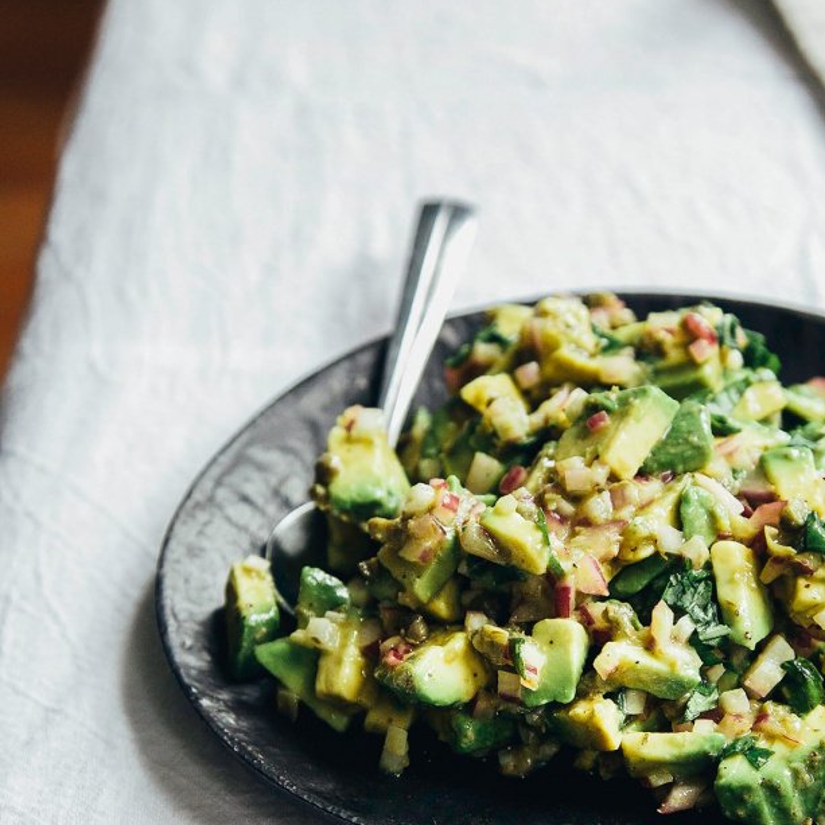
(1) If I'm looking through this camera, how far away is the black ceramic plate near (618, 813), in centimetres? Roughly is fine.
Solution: 62 cm
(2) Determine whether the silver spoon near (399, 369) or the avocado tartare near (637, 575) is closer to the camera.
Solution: the avocado tartare
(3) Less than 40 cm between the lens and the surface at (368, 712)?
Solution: no
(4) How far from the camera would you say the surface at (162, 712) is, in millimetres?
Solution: 677 mm
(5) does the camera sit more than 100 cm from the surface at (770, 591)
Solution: no
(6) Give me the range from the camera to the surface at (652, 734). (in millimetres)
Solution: 617 mm
